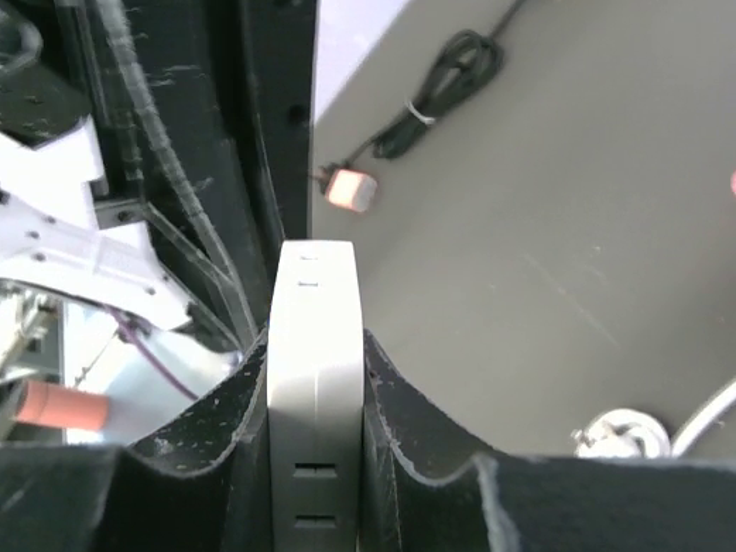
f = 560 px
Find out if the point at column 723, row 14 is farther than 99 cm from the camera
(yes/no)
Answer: no
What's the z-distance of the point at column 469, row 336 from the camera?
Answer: 50 cm
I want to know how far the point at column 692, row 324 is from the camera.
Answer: 38 cm
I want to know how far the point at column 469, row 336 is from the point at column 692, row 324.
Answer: 17 cm
